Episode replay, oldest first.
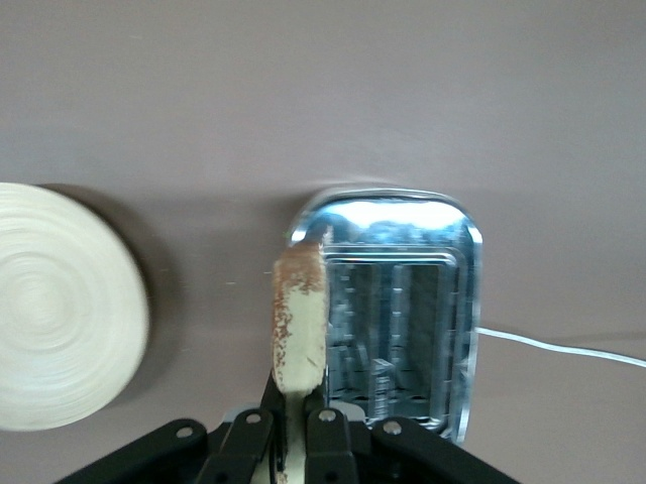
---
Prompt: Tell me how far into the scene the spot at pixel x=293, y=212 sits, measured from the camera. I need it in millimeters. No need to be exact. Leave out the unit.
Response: 476

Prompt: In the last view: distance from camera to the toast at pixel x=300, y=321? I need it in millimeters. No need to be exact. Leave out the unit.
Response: 126

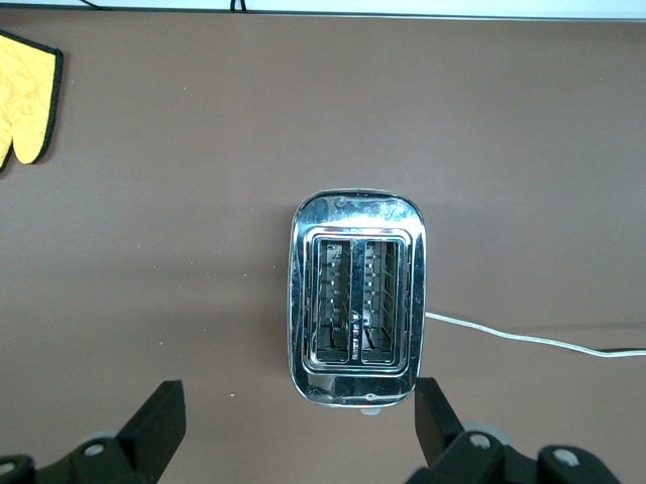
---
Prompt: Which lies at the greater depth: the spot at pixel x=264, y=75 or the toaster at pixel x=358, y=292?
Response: spot at pixel x=264, y=75

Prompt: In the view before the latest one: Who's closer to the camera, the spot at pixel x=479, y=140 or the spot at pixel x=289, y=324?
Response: spot at pixel x=289, y=324

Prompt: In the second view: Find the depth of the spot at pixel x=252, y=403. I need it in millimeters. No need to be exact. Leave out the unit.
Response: 626

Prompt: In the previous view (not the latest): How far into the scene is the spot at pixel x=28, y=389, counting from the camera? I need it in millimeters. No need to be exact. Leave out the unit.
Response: 486

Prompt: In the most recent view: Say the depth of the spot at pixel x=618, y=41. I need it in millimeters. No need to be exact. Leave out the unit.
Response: 599

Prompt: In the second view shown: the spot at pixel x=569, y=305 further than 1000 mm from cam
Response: no

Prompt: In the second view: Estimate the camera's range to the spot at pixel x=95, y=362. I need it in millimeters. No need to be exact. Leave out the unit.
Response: 621

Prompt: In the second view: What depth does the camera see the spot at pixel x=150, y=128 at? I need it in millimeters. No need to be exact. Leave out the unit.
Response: 609

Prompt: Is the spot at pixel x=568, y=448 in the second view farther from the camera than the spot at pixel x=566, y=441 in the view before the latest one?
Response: no

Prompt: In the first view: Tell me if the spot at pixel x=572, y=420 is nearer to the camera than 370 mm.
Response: no

